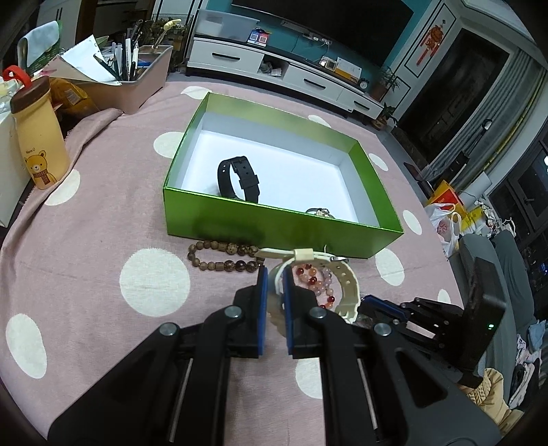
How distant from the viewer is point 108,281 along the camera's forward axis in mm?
148

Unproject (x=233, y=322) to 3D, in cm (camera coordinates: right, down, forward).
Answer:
(-1.5, 4.0, 7.3)

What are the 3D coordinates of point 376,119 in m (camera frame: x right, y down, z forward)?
(1.270, -1.210, 2.181)

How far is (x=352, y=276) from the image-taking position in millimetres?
136

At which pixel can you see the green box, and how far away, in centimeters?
(274, 223), 19.5 centimeters

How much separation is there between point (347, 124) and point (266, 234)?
1.798 feet

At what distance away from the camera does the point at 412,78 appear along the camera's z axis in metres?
1.795

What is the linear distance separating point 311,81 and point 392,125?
5.126 feet

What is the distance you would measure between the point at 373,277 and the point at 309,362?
0.521ft

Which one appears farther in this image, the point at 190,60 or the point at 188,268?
the point at 190,60

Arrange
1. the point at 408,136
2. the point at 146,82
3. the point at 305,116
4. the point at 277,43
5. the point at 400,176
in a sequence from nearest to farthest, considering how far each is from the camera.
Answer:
the point at 146,82 < the point at 305,116 < the point at 400,176 < the point at 277,43 < the point at 408,136

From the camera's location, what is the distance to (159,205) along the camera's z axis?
0.217 metres

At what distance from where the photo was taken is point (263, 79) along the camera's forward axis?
5.126ft

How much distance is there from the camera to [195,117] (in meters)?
0.219

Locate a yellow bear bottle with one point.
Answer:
[41, 137]

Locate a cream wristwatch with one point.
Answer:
(346, 285)

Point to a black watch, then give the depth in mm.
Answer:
(243, 177), 208 mm

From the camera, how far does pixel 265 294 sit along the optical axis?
94 millimetres

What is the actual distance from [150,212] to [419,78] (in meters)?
3.129

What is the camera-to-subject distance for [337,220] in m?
0.198
